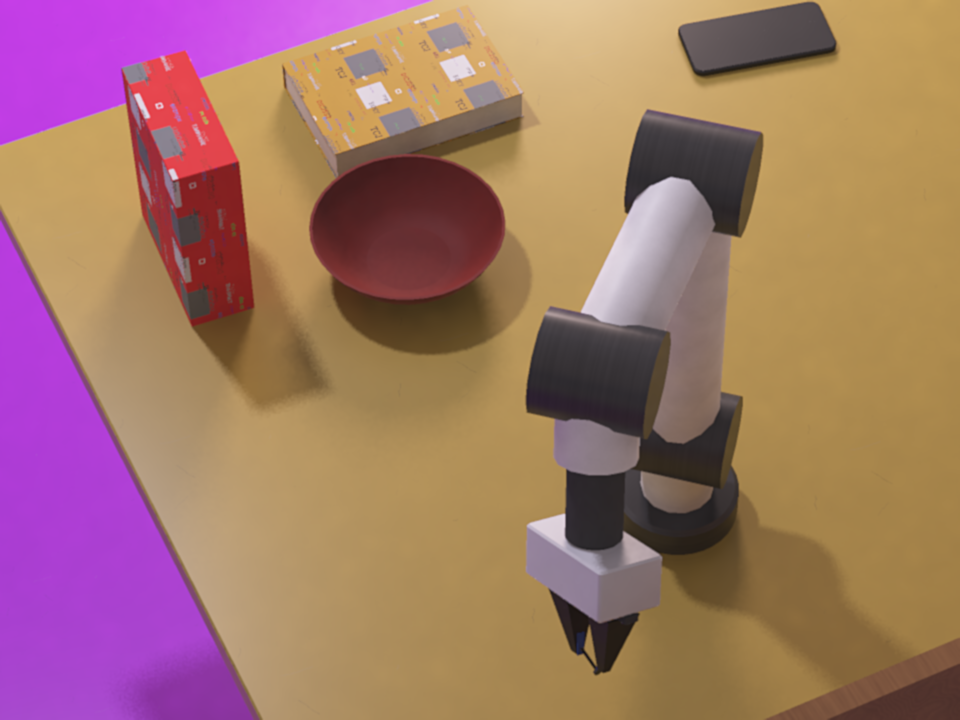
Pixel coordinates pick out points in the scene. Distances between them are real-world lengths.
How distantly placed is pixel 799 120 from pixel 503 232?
0.36 metres

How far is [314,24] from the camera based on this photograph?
4.03 meters

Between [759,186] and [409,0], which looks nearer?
[759,186]

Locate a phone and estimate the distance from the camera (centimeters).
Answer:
(756,38), 305.5 centimeters

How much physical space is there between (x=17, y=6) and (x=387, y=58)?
1192 mm

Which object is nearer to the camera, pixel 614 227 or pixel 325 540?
pixel 325 540

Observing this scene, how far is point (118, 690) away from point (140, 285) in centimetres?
66.1

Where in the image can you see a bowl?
[407,228]

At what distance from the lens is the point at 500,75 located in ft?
9.80

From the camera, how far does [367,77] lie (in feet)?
9.80

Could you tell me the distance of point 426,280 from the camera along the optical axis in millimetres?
2855

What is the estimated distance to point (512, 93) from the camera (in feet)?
9.75

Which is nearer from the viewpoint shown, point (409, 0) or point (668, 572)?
point (668, 572)

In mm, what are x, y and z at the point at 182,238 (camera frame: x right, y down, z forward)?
(-271, -111, 2731)

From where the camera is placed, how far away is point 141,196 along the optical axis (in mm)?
2884

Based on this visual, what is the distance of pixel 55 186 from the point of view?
2945mm

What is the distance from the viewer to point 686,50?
304.7 cm

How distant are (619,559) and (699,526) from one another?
1.196 ft

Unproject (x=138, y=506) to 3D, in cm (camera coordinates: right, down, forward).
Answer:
(-40.0, 17.2, 351.2)
